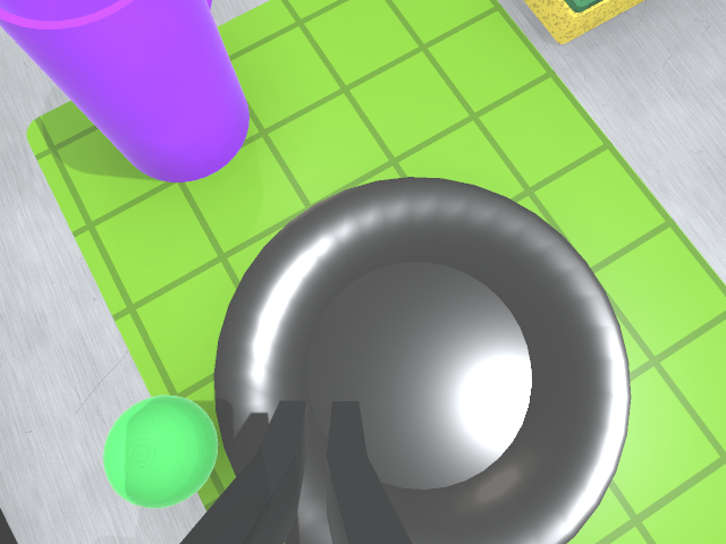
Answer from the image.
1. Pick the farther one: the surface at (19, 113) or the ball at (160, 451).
The surface at (19, 113)
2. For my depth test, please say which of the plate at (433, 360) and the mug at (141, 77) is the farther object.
The plate
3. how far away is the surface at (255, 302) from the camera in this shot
9.5 inches
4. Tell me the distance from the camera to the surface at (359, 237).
9.8 inches
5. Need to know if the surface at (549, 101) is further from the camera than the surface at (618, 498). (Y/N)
Y
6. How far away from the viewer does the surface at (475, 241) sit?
9.8 inches
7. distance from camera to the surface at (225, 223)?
10.4 inches
